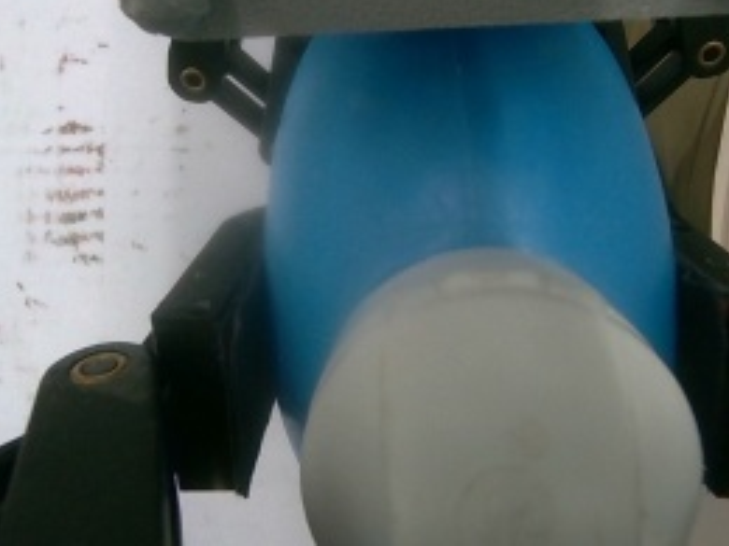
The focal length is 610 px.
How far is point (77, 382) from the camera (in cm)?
6.7
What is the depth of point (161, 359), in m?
0.071
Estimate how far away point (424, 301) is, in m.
0.061
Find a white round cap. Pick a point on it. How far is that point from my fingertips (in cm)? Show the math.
Where the fingertips would meet: at (445, 251), depth ≈ 11.4 cm
White round cap: at (503, 432), depth ≈ 5.5 cm
Ahead = object depth - fingertip depth = 5.5 - 11.4 = -5.9 cm
Right of the fingertips ≈ 0.0 cm
Down from the fingertips ≈ 1.3 cm
Straight-line distance = √(ahead² + right² + down²) = √((-5.9)² + 0.0² + 1.3²) = 6.0 cm
